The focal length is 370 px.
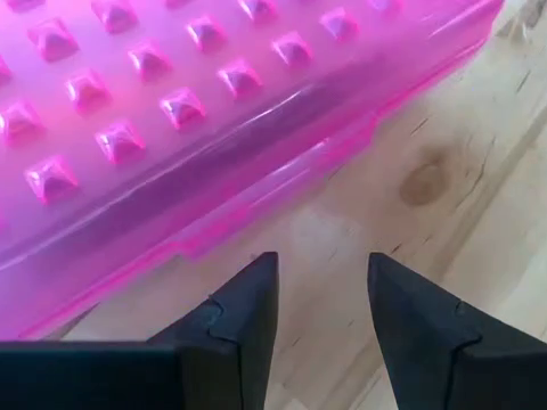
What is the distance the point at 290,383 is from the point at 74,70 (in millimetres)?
126

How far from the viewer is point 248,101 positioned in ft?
0.30

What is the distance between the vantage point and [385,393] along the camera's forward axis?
14.4 cm

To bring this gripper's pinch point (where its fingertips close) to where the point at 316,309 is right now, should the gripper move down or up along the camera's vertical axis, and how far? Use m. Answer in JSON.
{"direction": "down", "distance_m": 0.022}

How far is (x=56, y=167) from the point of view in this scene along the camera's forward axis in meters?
0.08

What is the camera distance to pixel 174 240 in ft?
0.34

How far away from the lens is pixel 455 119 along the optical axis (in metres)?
0.18

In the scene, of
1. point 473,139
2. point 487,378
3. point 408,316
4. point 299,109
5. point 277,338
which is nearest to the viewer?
point 487,378

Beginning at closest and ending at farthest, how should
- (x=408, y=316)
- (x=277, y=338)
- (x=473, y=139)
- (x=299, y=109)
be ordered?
(x=408, y=316) < (x=299, y=109) < (x=277, y=338) < (x=473, y=139)

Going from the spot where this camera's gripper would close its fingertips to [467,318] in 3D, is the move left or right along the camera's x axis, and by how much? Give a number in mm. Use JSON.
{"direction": "right", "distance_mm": 19}

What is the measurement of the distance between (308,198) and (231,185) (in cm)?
6.6

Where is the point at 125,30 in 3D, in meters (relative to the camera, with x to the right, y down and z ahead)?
(-0.036, -0.043, 0.093)

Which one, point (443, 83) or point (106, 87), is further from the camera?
point (443, 83)

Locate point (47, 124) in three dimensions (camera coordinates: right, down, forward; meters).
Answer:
(-0.051, -0.018, 0.086)

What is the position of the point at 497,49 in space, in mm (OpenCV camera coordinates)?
(121, -84, 192)

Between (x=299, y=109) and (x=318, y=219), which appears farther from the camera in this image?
(x=318, y=219)

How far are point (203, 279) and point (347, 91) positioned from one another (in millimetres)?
90

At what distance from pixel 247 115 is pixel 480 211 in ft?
0.43

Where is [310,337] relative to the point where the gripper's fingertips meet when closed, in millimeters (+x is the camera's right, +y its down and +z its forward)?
(-1, 33, 38)

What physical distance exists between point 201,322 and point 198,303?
8.4 cm

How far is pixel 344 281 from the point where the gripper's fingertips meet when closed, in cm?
4.8

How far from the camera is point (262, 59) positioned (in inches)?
3.76

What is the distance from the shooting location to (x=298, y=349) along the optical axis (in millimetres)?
145

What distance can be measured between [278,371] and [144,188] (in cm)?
9.4

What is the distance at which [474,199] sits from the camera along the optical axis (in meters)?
0.17

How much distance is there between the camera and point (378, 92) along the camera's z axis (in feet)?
0.37

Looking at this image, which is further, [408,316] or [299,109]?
[299,109]
